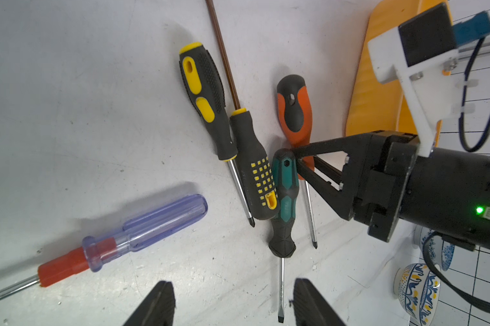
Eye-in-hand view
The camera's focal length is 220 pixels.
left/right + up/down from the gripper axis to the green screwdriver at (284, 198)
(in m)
The gripper should go 0.056 m to the right and 0.032 m down.

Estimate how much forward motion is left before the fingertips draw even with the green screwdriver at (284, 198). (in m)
0.108 m ahead.

